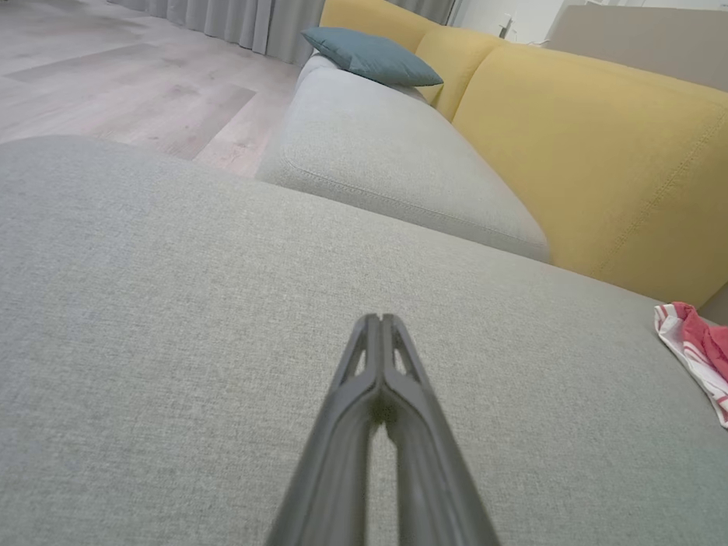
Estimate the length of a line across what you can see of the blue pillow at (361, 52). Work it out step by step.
Actual size ≈ 64.7 cm
Opposite edges: (303, 31), (441, 81)
Size in the image = √((441 - 303)² + (81 - 31)²) = 147 px
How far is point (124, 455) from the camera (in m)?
0.162
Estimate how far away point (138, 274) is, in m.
0.240
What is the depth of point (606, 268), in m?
0.695
